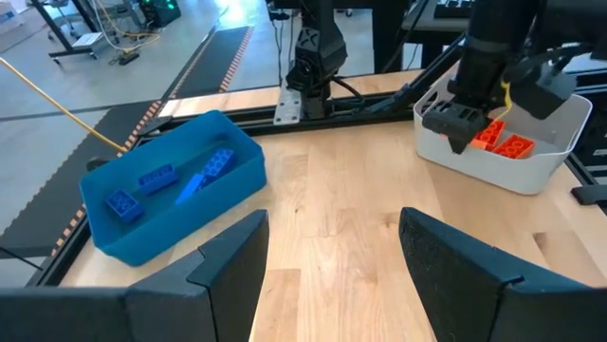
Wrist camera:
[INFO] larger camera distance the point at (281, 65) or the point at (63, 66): The point at (63, 66).
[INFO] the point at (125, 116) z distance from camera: 2.53 m.
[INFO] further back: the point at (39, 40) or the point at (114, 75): The point at (39, 40).
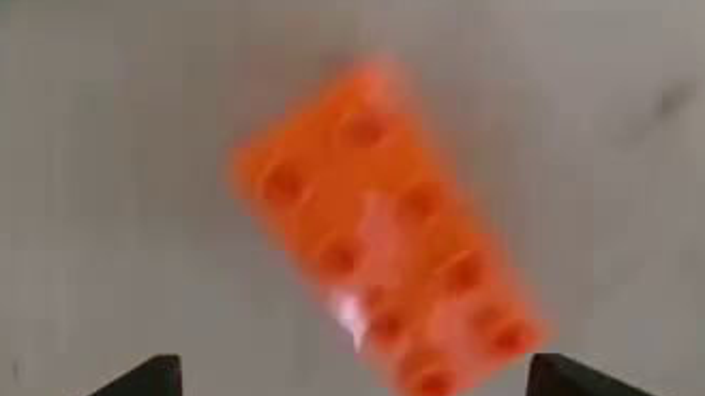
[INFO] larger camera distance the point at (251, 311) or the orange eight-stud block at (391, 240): The point at (251, 311).
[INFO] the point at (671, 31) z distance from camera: 0.14 m.
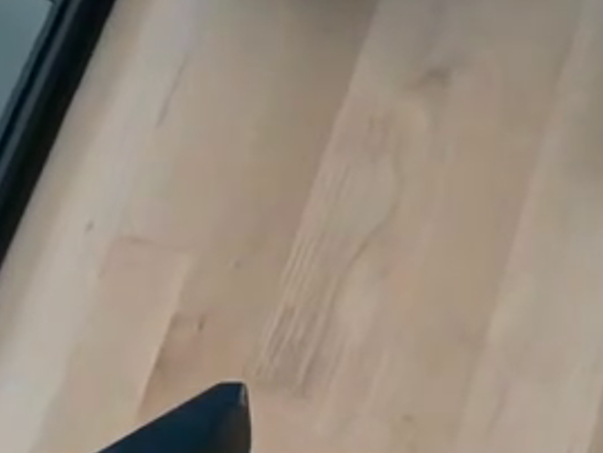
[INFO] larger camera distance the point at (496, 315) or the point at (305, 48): The point at (305, 48).
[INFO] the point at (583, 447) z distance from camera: 0.24 m.
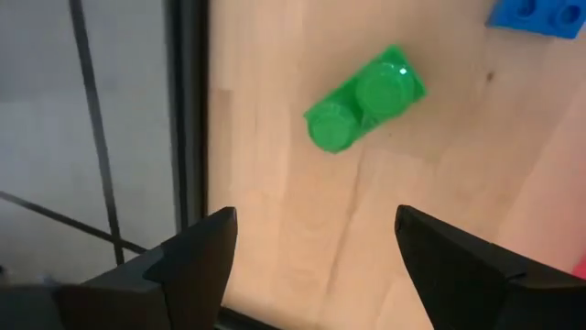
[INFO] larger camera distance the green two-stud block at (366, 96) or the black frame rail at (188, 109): The black frame rail.
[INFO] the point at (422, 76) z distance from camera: 0.16 m.
